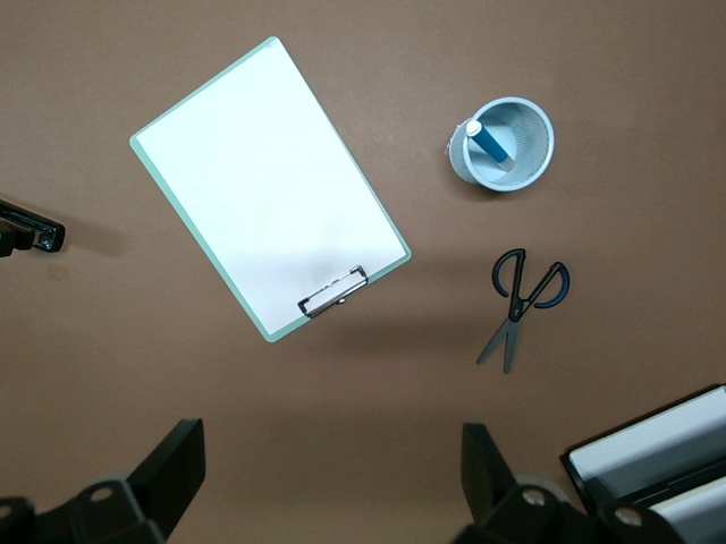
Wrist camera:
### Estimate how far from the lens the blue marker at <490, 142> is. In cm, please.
around 44.5 centimetres

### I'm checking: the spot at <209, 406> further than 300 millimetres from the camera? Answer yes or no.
yes

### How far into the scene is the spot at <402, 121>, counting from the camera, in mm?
around 521 millimetres

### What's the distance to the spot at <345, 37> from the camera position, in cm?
around 50.5 centimetres

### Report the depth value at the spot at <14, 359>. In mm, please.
around 597 millimetres

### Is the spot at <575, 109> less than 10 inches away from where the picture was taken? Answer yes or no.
no

